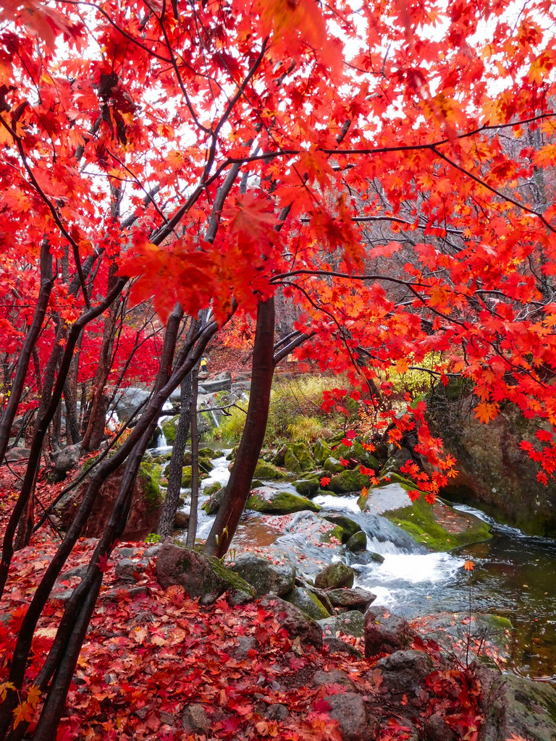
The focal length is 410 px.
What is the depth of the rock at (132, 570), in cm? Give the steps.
Opposite edges: (114, 569), (145, 569)
Physical size ≈ 28.8 cm
Size in the image = 145 − 114 = 31 px
Distance from the camera = focal length × physical size / size in the image = 410 × 28.8 / 31 = 380.9 cm
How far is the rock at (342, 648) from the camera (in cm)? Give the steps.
Opposite edges: (323, 646), (361, 653)
Physical size ≈ 35.0 cm
Size in the image = √((361 − 323)² + (653 − 646)²) = 39 px
Distance from the camera = focal length × physical size / size in the image = 410 × 35.0 / 39 = 367.9 cm
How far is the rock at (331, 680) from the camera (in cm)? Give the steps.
Opposite edges: (312, 678), (354, 685)
Physical size ≈ 28.0 cm
Size in the image = √((354 − 312)² + (685 − 678)²) = 43 px
Distance from the camera = focal length × physical size / size in the image = 410 × 28.0 / 43 = 267.0 cm
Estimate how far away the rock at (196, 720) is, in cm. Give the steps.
Opposite edges: (196, 703), (197, 733)
Physical size ≈ 15.9 cm
Size in the image = √((197 − 196)² + (733 − 703)²) = 30 px
Distance from the camera = focal length × physical size / size in the image = 410 × 15.9 / 30 = 217.3 cm
